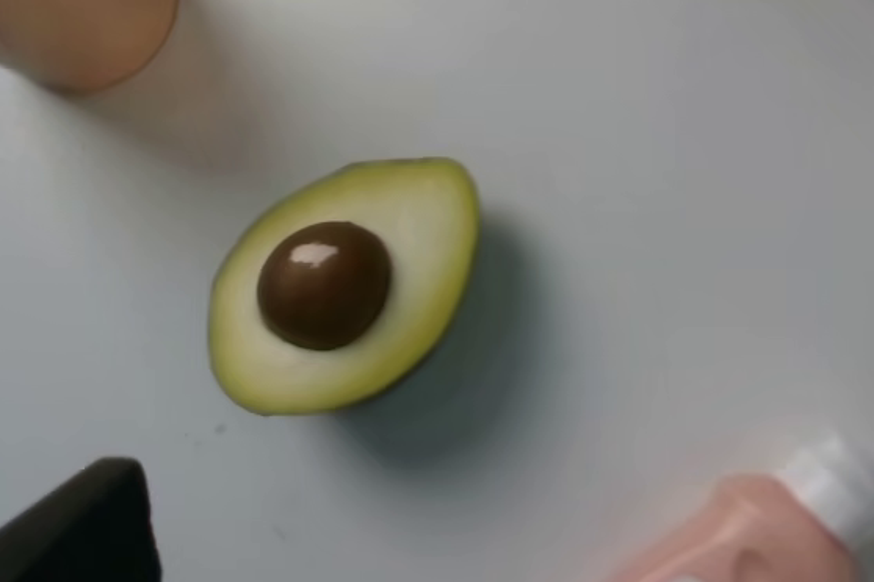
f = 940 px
how much up/down does the arm need to go, in the gripper's own frame, to face the bottle straight on
Answer:
In the wrist camera image, the vertical offset of the bottle from the gripper's pointing line is 9.2 cm down.
In a straight line, how far is the avocado from the fingertips?
Answer:
Measured from the fingertips, the avocado is 12.6 cm away.
Should the TCP slide left or right to align with the bottle?
Answer:
Measured against the claw, the bottle lies right.
